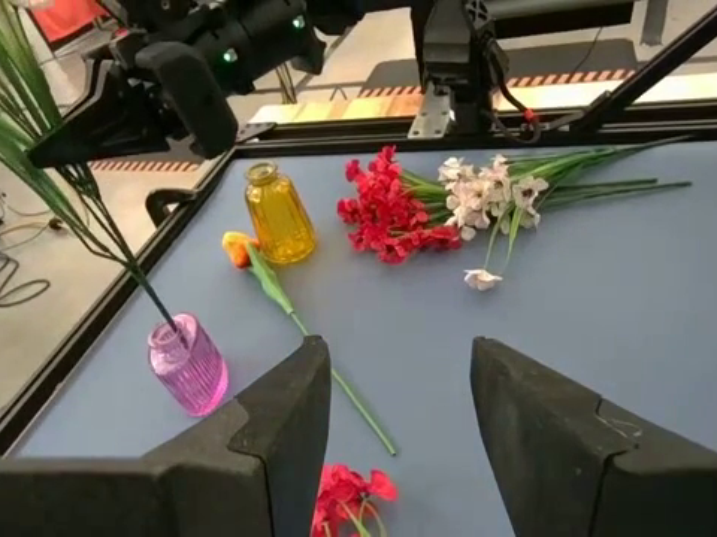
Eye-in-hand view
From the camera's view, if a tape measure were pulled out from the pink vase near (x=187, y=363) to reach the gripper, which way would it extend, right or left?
Right
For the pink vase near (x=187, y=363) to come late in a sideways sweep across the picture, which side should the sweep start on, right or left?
Right
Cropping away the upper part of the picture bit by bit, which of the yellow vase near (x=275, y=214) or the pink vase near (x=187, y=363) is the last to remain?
The pink vase
